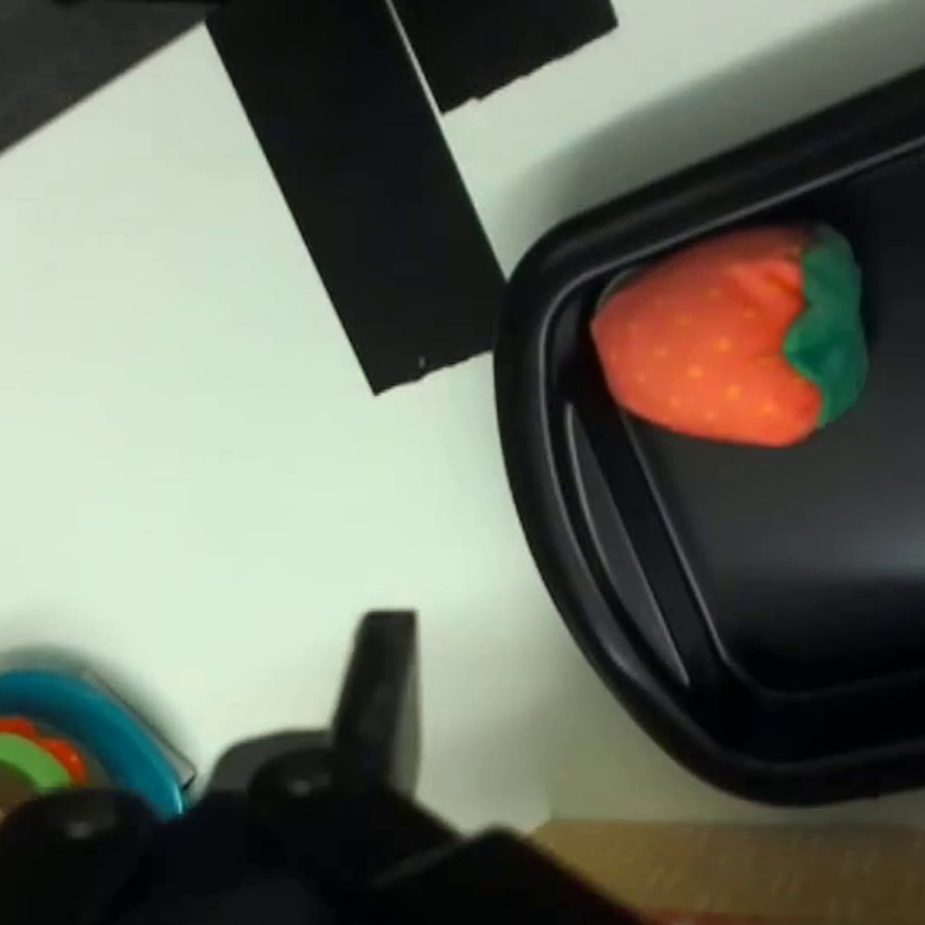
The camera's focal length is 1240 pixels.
(1) Of the right or left border of the picture, which does the red plush strawberry at pixel x=730, y=337 sit away from?
Solution: left
(2) If a hook dragged the red plush strawberry at pixel x=730, y=337 horizontally until it lined up with the picture's centre, would it move left or right?
Solution: left
